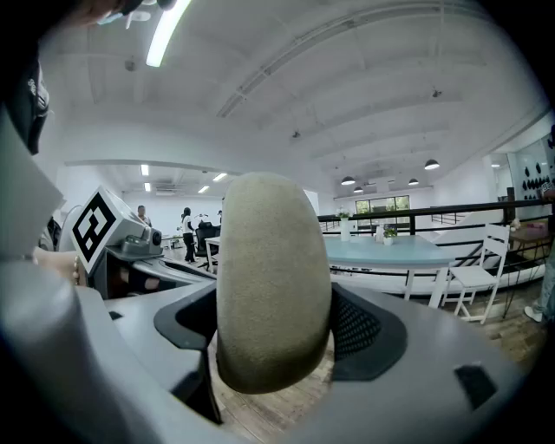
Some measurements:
Out of the light blue table @ column 395, row 252 and the spot at column 375, row 305, closest to the camera is the spot at column 375, row 305.
Of the spot at column 240, row 141 and the spot at column 298, row 220, the lower depth value goes to the spot at column 298, row 220.
For the spot at column 340, row 123 versus the spot at column 340, row 317, the deeper object is the spot at column 340, row 123.
Along the camera's viewing axis, the spot at column 244, row 247 is 3.3 in out.
